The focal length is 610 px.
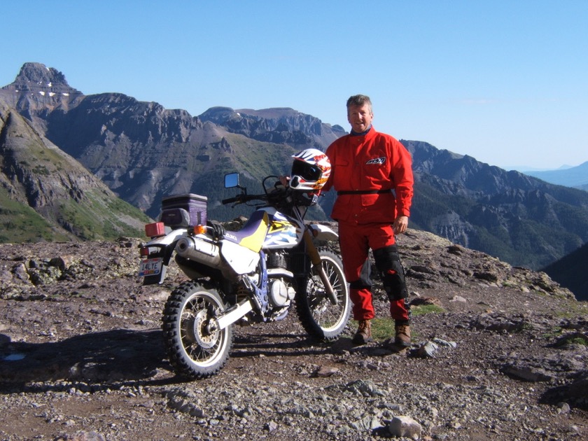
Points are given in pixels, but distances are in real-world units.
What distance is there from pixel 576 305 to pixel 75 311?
31.0ft

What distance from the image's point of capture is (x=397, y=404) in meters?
4.99

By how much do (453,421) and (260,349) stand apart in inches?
115

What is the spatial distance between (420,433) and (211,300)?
2.44 meters

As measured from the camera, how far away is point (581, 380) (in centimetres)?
526

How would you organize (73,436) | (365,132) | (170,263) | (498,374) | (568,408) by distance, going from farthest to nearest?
(170,263)
(365,132)
(498,374)
(568,408)
(73,436)

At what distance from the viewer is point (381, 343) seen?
721 centimetres

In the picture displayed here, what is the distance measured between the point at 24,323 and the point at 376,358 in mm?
4567

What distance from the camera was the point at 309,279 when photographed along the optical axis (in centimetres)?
750

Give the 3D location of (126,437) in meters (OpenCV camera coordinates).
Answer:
(-1.17, 1.52, 4.30)

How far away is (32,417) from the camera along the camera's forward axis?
473 cm

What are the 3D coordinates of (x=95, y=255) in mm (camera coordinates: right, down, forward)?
(-4076, 712, 12609)

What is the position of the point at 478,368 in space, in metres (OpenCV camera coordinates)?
(1.88, 1.51, 6.25)

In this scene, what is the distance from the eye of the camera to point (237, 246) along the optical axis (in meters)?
6.16

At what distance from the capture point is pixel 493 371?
6.10m

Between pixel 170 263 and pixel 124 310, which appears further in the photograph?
pixel 170 263

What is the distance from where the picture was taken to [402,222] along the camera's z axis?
6883 millimetres

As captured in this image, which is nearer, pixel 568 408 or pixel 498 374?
pixel 568 408

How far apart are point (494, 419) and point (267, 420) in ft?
5.74

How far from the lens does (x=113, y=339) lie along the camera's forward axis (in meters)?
7.21

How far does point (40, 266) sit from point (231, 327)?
707 centimetres

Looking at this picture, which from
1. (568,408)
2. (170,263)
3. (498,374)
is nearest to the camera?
(568,408)
